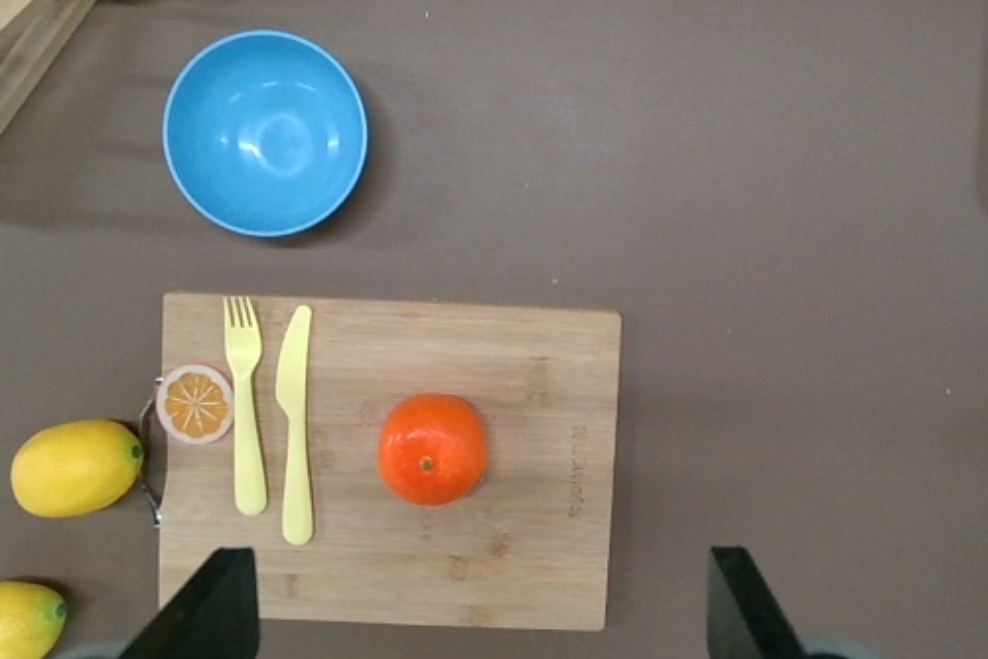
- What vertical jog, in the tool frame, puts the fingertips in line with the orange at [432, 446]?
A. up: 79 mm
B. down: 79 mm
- B.
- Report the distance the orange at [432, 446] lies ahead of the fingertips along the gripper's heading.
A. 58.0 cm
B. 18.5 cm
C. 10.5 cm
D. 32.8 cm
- D.
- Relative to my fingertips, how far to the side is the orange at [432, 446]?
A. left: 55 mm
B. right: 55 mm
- A.
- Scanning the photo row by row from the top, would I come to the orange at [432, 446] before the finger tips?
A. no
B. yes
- B.
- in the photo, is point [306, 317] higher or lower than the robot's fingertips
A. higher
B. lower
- A.
